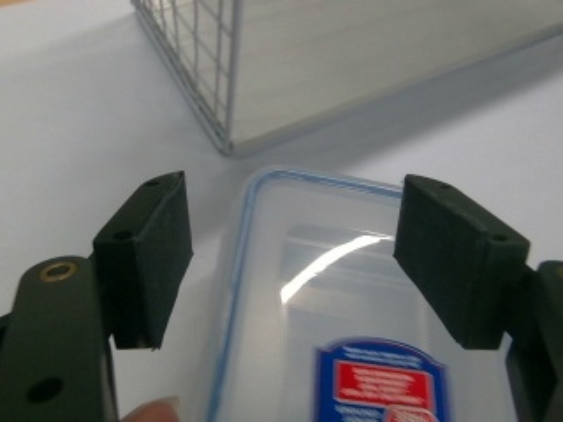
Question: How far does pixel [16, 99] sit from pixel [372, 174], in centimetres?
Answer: approximately 24.6 cm

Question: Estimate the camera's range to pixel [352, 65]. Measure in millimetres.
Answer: approximately 315 mm

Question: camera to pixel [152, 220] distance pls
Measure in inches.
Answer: approximately 3.2 in

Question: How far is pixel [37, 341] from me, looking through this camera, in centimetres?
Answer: approximately 5.6 cm

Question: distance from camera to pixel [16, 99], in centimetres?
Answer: approximately 24.6 cm

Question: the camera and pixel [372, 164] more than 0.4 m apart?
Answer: no

